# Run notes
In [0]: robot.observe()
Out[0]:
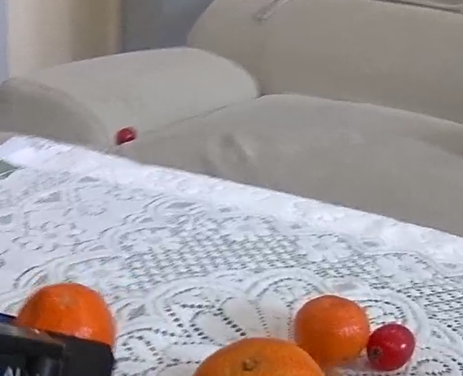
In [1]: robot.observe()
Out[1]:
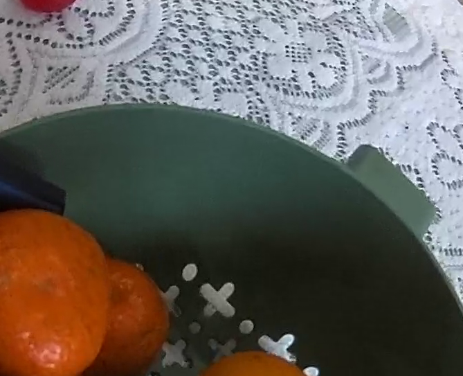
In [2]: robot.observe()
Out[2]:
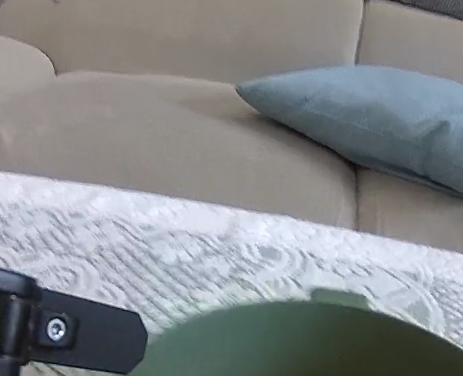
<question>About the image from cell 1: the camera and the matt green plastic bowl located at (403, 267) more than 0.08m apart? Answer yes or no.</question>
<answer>Yes</answer>
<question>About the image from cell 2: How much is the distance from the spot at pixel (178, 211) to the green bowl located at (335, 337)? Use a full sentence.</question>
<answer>distance from the spot at pixel (178, 211) to the green bowl located at (335, 337) is roughly 0.308m</answer>
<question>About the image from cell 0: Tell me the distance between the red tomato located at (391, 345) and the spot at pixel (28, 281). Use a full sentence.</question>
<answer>As the crow flies, the red tomato located at (391, 345) to the spot at pixel (28, 281) is 0.276m.</answer>
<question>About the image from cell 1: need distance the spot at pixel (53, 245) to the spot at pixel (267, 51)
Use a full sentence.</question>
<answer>The 3D distance between the spot at pixel (53, 245) and the spot at pixel (267, 51) comes to 0.192m.</answer>
